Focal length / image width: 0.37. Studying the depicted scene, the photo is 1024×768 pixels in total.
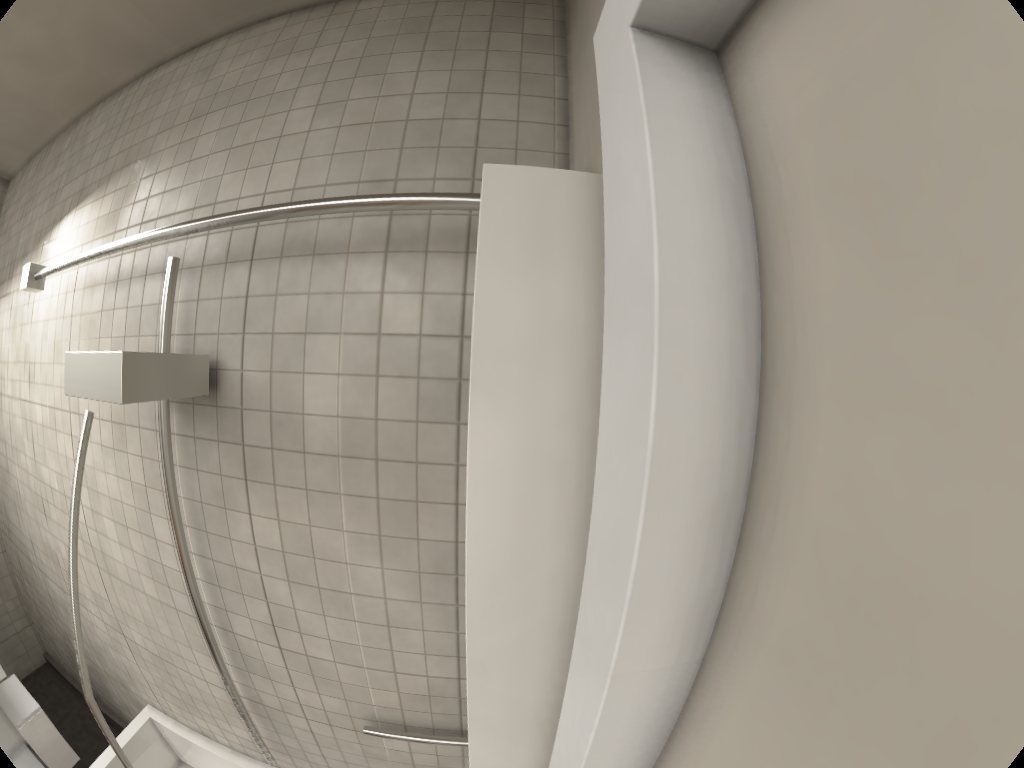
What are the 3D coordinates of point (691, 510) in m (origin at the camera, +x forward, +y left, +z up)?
(0.157, -0.084, -0.059)

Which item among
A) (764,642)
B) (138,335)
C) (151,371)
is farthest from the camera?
(138,335)

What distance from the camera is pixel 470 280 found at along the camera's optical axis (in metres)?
0.64

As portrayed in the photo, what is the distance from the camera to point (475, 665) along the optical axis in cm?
39.1

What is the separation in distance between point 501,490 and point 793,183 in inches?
14.14

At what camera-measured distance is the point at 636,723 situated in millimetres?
162

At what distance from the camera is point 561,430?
0.39 m

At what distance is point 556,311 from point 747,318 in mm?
239

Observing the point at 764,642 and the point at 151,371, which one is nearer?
the point at 764,642

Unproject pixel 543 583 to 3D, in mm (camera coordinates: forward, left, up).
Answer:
(391, -36, -228)

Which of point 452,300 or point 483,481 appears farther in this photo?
point 452,300

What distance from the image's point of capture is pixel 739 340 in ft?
0.51

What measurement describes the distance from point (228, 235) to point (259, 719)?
4.495ft

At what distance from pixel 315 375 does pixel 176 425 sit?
1.349ft

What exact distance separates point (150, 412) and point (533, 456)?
2.986 feet

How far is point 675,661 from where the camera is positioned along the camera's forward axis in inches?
6.33

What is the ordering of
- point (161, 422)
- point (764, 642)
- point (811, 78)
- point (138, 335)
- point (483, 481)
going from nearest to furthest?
point (811, 78) < point (764, 642) < point (483, 481) < point (161, 422) < point (138, 335)

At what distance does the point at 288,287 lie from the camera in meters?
0.62

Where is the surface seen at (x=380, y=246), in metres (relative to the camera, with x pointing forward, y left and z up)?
(0.629, 0.239, 0.250)

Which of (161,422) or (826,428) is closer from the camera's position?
(826,428)

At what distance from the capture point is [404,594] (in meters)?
0.66

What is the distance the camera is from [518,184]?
373 millimetres

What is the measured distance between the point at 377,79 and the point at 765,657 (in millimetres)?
1029
